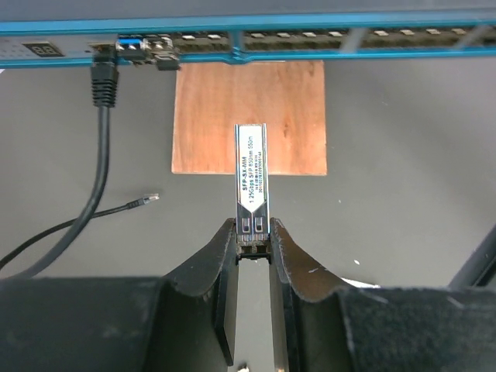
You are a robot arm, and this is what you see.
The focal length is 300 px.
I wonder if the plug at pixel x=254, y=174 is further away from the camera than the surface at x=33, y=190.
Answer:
no
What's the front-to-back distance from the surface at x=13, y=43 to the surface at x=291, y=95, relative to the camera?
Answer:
about 0.288 m
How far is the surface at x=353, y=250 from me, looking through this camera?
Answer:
about 0.434 m
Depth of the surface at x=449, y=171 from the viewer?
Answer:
about 0.456 m
